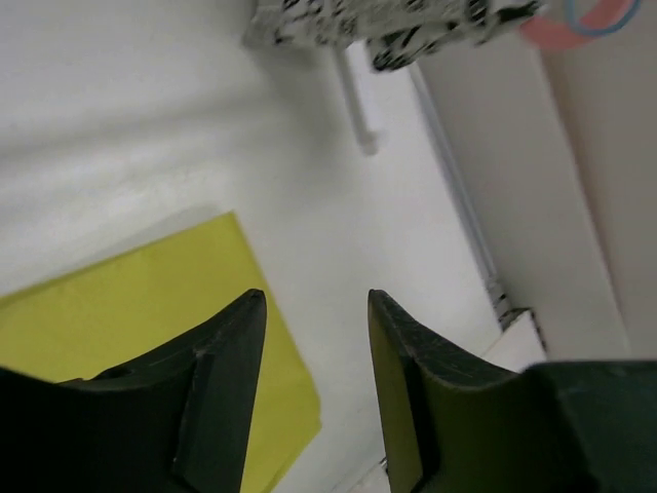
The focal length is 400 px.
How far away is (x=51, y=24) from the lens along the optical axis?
362 millimetres

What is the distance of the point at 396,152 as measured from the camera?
1.935 ft

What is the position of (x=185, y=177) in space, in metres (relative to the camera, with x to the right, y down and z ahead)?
(-0.150, -0.077, 0.412)

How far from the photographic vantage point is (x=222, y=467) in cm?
9.2

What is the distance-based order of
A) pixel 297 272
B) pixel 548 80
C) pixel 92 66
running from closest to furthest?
1. pixel 92 66
2. pixel 297 272
3. pixel 548 80

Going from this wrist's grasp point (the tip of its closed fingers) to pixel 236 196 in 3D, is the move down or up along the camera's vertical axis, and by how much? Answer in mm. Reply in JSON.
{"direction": "up", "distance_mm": 77}

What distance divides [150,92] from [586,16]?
37.8cm

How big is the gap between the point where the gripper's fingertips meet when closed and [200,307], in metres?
0.28

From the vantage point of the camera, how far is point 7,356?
0.31 m

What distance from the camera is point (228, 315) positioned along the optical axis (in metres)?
0.11

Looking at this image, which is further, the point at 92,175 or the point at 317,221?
the point at 317,221

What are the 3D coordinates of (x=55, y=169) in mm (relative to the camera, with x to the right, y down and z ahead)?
(-242, -72, 348)

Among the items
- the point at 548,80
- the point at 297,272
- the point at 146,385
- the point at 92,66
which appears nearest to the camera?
the point at 146,385

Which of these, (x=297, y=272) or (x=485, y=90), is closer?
(x=297, y=272)

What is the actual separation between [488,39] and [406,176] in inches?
11.79

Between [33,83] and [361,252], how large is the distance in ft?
1.25

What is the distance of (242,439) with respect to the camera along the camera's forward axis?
0.12 m

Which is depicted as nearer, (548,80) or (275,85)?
(275,85)

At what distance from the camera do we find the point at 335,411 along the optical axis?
475 mm

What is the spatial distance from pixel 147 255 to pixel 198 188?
90 mm

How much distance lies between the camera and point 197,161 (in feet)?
1.38

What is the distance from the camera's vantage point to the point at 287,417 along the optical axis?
43.4 cm

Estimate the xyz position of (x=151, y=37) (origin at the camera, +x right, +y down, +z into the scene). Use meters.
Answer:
(-0.186, -0.222, 0.410)

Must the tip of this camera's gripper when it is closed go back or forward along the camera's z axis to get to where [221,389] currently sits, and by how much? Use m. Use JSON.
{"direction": "back", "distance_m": 0.058}

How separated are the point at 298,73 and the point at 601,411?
538 mm

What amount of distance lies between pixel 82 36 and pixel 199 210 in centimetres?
19.2

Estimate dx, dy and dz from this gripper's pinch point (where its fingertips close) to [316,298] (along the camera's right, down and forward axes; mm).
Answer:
(-12, 39, 332)
